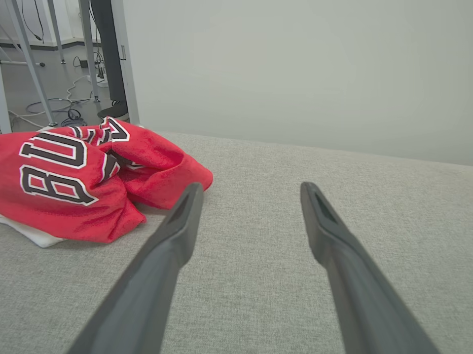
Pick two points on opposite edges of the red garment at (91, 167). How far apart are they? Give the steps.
Physical span: about 12.0 cm
Edge pixels: (64, 238), (111, 118)
Apparent span = sqrt((111 - 64)^2 + (238 - 118)^2) = 129 px
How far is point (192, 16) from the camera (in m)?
0.55
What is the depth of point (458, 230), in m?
0.29
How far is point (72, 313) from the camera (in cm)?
19.0
